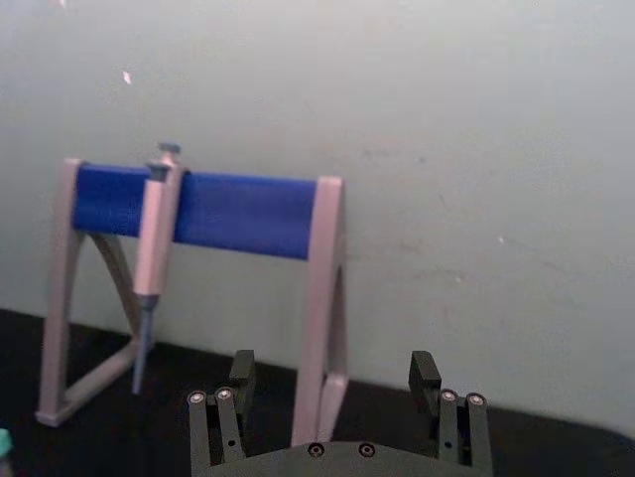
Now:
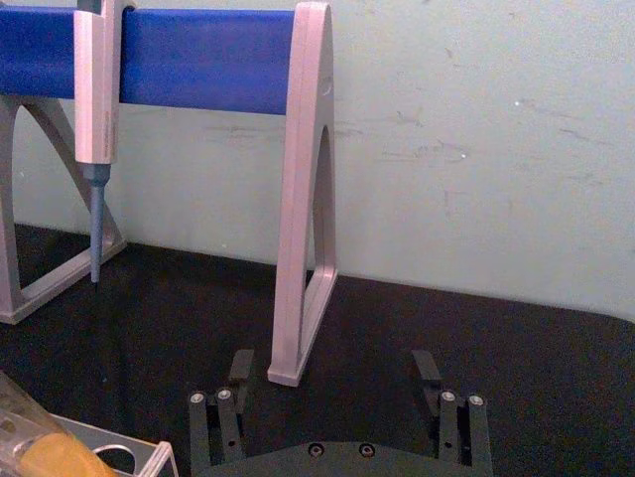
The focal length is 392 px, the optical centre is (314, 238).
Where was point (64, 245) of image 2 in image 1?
[101, 346]
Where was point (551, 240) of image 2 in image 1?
[543, 356]
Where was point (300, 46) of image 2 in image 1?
[320, 210]
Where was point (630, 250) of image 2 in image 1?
[617, 369]
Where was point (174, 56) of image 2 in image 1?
[219, 209]
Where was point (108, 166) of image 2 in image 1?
[159, 295]
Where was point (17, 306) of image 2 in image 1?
[60, 409]
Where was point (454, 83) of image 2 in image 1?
[448, 222]
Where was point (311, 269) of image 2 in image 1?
[326, 373]
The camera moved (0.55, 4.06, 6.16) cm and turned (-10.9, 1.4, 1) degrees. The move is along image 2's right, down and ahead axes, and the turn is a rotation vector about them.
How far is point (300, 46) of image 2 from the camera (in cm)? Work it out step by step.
Same point in image 1: (320, 210)
Lens distortion: small
Corrected for the turn = (320, 210) rotated by (10.9, -1.4, -1) degrees = (309, 133)
Parallax in y = 133 − 46 = 87 px
Pixels from centre = 133 − 238 = -105 px
Depth = (focal length × move down − pixels from centre × move ahead) ÷ parallax = (392 × 4.06 − (-105) × 6.16) ÷ 87 = (1591.52 − (-646.8)) ÷ 87 = 2238.32 ÷ 87 = 25.7 cm
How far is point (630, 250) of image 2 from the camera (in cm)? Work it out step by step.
Same point in image 1: (617, 369)
Lens distortion: small
Corrected for the turn = (617, 369) rotated by (10.9, -1.4, -1) degrees = (591, 284)
Parallax in x = 591 − 630 = -39 px
Pixels from centre = 591 − 314 = 277 px
Depth = (focal length × move right − pixels from centre × move ahead) ÷ parallax = (392 × 0.55 − 277 × 6.16) ÷ (-39) = (215.6 − 1706.32) ÷ (-39) = -1490.72 ÷ (-39) = 38.2 cm
